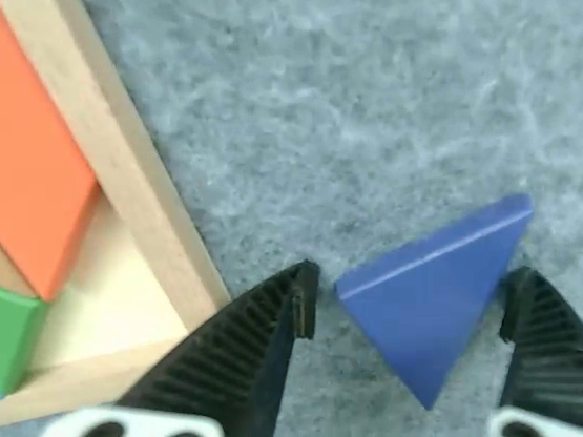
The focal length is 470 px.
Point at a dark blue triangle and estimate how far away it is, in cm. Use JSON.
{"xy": [419, 299], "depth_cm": 10.7}
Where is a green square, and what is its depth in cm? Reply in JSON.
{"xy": [20, 315], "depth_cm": 10.3}
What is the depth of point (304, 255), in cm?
11.0
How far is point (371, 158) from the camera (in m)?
0.099
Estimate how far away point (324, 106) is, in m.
0.094
